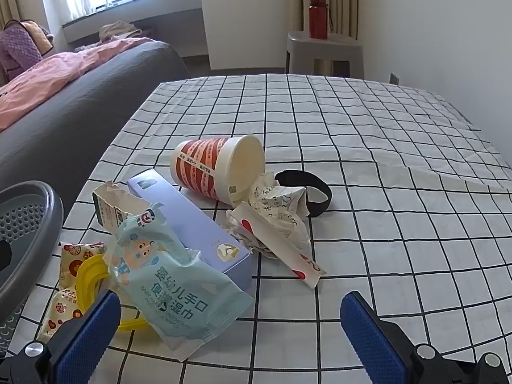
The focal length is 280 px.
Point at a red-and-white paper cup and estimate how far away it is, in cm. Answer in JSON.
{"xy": [219, 167], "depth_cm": 23.7}
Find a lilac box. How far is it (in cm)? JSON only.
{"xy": [194, 228], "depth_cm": 20.5}
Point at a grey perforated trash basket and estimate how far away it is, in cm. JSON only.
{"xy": [23, 216], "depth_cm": 36.1}
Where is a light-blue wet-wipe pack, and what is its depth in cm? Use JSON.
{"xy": [189, 302], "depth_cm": 15.9}
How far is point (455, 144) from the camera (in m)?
0.334
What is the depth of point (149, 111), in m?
0.449
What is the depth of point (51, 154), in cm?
51.2
